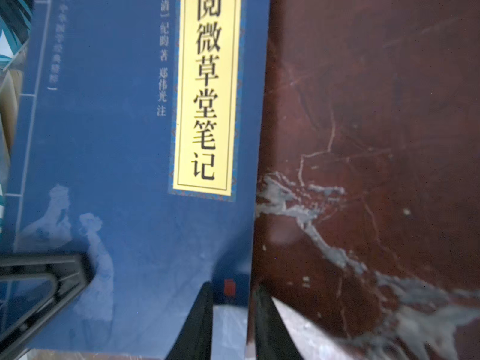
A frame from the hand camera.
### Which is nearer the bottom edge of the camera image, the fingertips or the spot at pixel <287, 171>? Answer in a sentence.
The fingertips are nearer the bottom of the camera image than the spot at pixel <287, 171>.

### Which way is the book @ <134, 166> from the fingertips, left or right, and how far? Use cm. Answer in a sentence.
The lateral move that lines the hand up with the book @ <134, 166> is 5.2 centimeters to the left.

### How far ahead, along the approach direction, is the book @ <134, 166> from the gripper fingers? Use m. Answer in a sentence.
The approach-axis offset between the TCP and the book @ <134, 166> is 0.033 meters.

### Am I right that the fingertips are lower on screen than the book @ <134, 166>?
Yes.

